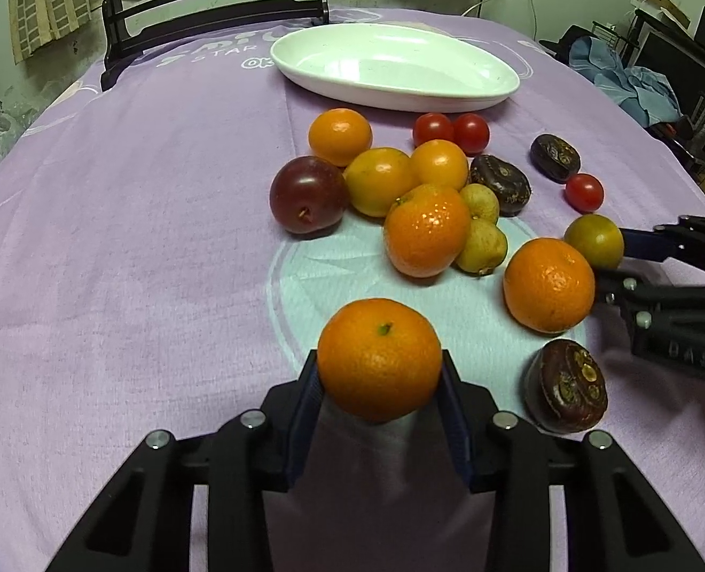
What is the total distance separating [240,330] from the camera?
0.136 meters

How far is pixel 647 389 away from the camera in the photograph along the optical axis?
11.8 centimetres

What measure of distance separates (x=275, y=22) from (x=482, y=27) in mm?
379

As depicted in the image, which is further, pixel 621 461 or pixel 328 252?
pixel 328 252

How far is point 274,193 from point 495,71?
1.026 feet

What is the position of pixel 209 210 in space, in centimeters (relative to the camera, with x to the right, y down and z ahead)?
(-8.3, -4.3, 17.3)

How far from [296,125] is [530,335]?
20.9 cm

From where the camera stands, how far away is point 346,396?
0.099 meters

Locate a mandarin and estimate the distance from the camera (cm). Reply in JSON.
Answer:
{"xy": [379, 360], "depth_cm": 9.6}

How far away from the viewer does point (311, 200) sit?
0.147 meters

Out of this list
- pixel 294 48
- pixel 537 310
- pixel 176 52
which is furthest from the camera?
pixel 176 52

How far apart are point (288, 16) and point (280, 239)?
44.1 centimetres

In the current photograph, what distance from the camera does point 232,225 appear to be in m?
0.168

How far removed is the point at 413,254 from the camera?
0.134 metres

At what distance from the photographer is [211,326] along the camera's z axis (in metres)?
0.136

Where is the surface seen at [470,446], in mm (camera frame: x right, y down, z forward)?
(28, 40, 70)

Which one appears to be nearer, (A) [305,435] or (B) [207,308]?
(A) [305,435]

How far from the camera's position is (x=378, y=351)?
9.7 centimetres

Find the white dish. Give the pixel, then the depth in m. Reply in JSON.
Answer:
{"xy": [393, 66], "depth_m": 0.296}
